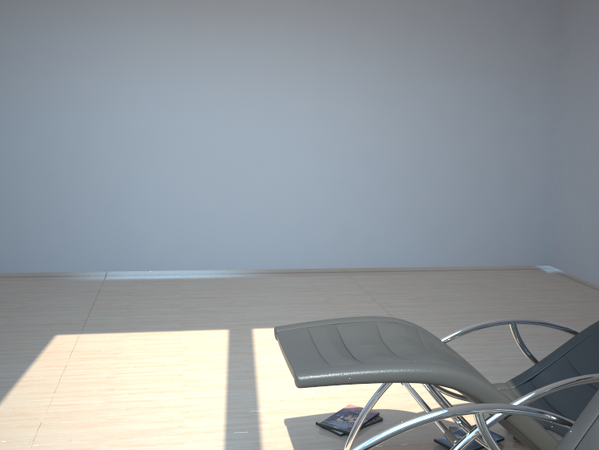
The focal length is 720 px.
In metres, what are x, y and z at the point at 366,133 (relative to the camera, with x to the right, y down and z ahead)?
(0.69, -0.93, 7.34)

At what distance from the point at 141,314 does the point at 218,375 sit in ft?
4.96

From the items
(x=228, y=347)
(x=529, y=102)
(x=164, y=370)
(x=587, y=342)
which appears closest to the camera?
(x=587, y=342)

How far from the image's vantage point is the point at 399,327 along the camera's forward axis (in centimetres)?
313

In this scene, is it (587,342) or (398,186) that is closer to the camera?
(587,342)

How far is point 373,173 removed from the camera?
24.3ft

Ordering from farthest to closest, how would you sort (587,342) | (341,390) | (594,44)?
(594,44) > (341,390) > (587,342)

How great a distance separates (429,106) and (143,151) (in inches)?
115

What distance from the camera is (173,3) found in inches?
270

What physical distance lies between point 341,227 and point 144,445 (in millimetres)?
4201

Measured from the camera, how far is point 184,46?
6924mm

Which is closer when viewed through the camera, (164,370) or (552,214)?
(164,370)

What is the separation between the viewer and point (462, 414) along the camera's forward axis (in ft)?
7.71

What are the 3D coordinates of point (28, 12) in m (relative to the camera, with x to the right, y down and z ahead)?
(-2.46, -1.93, 6.66)

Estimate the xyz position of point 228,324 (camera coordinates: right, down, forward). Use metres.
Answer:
(-0.54, 0.76, 5.57)

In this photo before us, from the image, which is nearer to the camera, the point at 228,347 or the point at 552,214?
the point at 228,347

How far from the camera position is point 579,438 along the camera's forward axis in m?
2.32

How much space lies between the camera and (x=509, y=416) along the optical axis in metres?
2.66

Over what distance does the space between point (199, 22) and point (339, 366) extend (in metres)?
5.07

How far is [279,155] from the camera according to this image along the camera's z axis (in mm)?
7230

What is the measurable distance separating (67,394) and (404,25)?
16.0 ft

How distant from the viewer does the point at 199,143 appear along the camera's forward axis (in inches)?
279

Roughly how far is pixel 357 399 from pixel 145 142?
12.5ft
